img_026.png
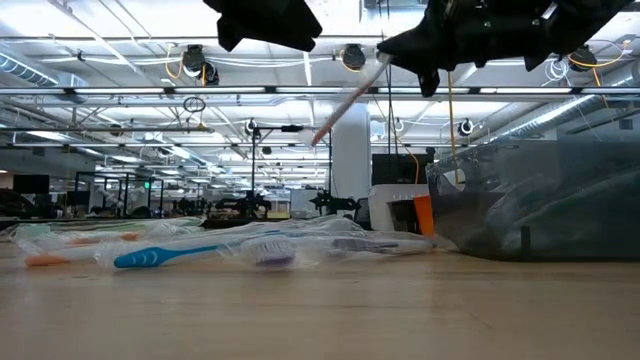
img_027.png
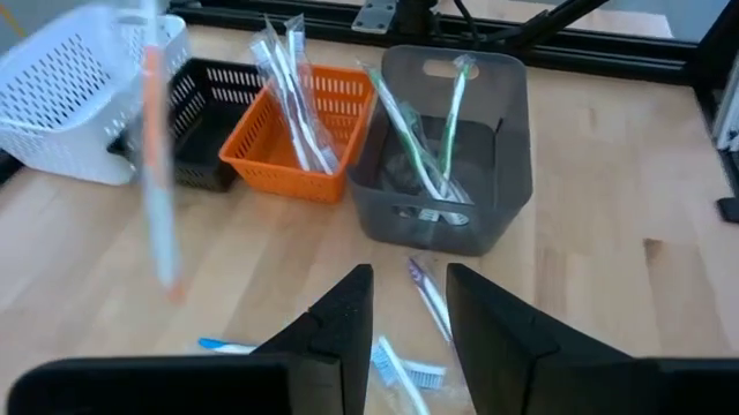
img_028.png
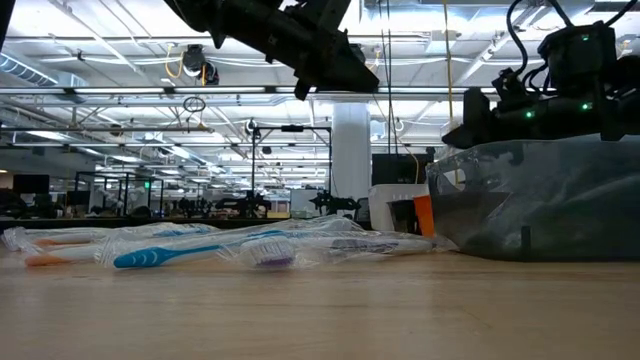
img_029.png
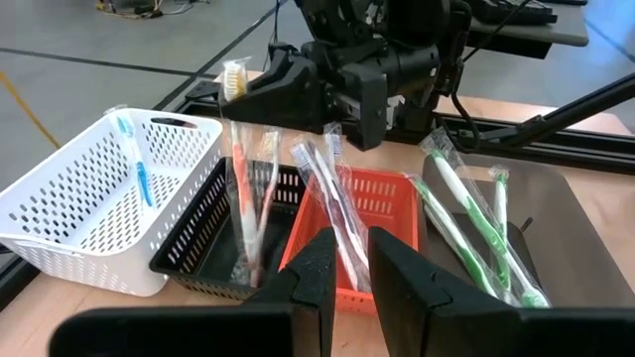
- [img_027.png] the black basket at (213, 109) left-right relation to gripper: left
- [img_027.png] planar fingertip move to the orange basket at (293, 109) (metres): 0.089 to the left / 0.024 up
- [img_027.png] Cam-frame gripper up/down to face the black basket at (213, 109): up
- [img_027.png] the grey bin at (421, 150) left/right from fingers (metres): 0.033 to the right
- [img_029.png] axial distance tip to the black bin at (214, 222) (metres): 0.218
